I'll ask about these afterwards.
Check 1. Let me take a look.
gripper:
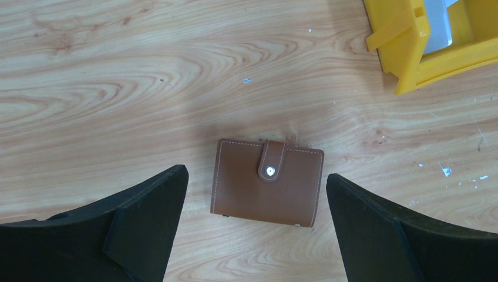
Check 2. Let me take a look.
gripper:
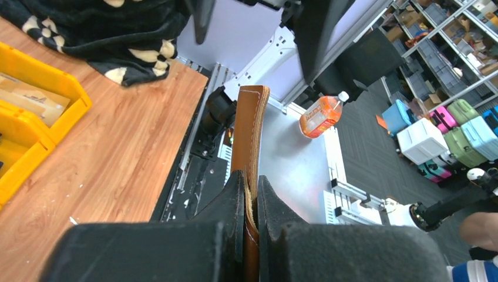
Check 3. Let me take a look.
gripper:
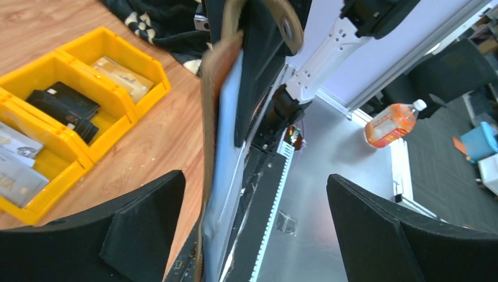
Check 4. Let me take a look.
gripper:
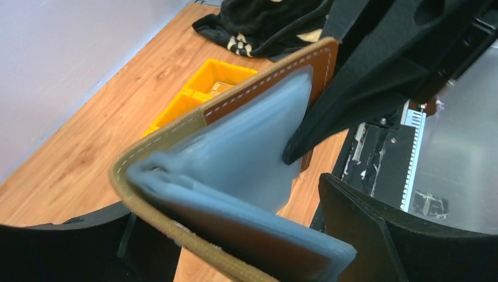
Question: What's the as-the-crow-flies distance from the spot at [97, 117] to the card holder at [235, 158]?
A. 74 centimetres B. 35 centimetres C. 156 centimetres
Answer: A.

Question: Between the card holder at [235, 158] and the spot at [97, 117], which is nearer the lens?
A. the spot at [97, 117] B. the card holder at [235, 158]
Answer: B.

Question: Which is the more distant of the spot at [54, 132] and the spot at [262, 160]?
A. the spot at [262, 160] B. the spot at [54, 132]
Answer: B.

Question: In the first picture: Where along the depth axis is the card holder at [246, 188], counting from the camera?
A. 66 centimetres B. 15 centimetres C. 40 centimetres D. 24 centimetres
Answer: D.

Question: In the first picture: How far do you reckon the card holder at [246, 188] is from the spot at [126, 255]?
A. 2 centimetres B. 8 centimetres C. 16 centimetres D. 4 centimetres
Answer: C.

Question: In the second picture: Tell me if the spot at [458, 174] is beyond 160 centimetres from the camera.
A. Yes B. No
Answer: A.

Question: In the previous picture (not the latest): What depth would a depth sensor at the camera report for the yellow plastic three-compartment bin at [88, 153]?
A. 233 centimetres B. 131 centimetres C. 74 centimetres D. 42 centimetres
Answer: D.

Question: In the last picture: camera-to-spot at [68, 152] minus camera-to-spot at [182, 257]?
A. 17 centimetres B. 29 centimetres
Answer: A.

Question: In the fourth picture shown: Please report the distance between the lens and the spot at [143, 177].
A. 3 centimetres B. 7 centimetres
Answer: B.

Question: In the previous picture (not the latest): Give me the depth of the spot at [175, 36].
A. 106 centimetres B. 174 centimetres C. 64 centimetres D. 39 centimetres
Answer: C.

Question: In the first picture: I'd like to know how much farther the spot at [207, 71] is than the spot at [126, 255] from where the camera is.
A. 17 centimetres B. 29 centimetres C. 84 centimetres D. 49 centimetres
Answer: A.

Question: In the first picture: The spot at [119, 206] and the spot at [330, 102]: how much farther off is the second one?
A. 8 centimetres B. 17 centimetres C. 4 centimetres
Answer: B.

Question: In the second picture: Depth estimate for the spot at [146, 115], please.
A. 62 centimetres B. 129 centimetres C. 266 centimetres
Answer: A.

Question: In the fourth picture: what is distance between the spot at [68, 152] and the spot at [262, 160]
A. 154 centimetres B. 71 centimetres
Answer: B.

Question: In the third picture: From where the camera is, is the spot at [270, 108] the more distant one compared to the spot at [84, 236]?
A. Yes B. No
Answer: A.

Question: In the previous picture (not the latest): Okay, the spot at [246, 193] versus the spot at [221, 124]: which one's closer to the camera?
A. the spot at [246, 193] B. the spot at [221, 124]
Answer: B.

